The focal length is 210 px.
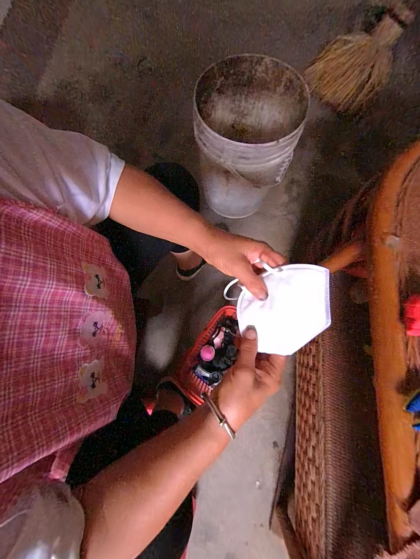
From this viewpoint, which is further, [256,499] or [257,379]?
[256,499]

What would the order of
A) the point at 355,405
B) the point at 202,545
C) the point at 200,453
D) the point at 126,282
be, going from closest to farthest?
1. the point at 200,453
2. the point at 126,282
3. the point at 355,405
4. the point at 202,545

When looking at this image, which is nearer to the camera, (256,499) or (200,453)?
(200,453)

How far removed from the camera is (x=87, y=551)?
213 mm

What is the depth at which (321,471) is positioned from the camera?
0.444 metres

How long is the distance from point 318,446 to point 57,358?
0.535 metres

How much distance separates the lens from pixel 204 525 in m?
0.619

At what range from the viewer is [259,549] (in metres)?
0.605

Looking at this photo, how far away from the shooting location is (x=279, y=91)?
613mm

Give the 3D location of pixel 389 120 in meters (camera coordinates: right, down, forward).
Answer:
(0.621, -0.551, 0.738)

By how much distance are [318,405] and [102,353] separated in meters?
0.461

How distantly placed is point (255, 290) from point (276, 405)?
58.8 centimetres

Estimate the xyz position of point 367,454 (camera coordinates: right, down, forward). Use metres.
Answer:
(0.286, 0.318, 0.386)

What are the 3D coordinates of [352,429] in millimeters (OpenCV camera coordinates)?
(276, 292, 414)

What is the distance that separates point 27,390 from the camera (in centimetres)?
20.5

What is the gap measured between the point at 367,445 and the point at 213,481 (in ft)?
1.628

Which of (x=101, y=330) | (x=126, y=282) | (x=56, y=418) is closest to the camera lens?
(x=56, y=418)

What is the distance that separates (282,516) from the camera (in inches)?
23.99

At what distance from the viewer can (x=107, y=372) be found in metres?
0.301

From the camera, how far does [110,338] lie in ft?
1.030

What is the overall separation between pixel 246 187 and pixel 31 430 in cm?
67.8

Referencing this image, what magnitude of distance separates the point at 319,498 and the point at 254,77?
3.374ft

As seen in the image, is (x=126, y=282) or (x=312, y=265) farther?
(x=126, y=282)
